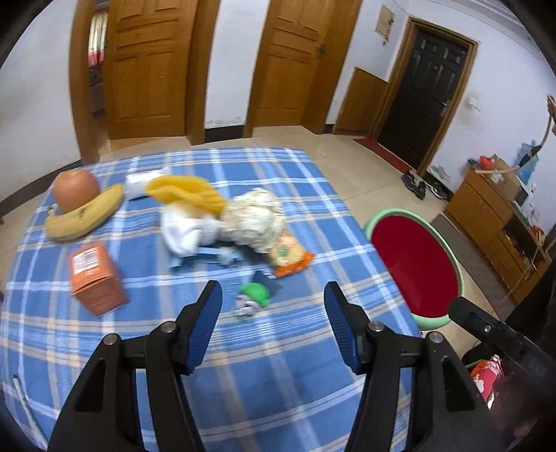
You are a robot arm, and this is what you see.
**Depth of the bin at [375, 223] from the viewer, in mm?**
352mm.

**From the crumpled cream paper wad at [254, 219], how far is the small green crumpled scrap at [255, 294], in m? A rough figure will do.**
0.07m.

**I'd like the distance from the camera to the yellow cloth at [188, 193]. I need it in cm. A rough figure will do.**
18cm.

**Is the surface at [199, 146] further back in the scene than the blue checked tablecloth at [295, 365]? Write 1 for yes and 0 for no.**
1

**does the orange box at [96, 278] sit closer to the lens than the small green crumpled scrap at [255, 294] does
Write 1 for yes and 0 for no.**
1

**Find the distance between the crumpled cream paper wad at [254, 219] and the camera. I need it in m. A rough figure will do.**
0.18m.

